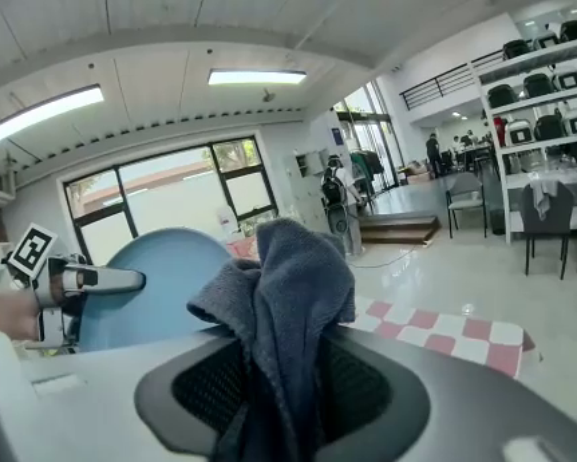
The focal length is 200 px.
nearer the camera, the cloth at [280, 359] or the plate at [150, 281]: The cloth.
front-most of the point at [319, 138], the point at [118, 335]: The point at [118, 335].
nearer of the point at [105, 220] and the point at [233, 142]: The point at [105, 220].
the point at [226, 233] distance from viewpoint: 3.05 m.
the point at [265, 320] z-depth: 0.09 m.
